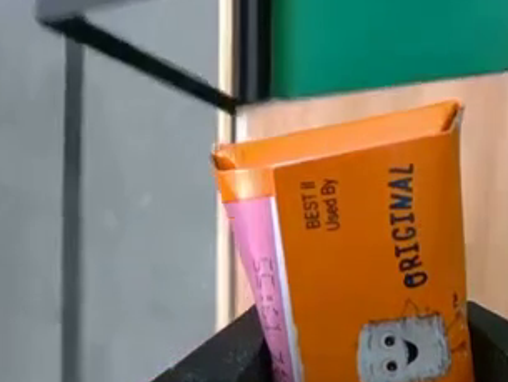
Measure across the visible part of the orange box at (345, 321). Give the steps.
Actual size ≈ 3.0 cm
Edges: (263, 328), (463, 312)
Size in pixels = √((463 - 263)² + (328 - 312)²) = 201 px
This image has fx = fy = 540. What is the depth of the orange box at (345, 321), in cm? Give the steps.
Distance = focal length · actual size / size in pixels = 540 · 3.0 / 201 = 8.1 cm
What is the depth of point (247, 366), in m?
0.075
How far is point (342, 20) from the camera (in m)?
0.334
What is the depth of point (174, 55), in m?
1.417
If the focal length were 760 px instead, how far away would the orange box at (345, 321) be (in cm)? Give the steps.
Distance = focal length · actual size / size in pixels = 760 · 3.0 / 201 = 11.3 cm
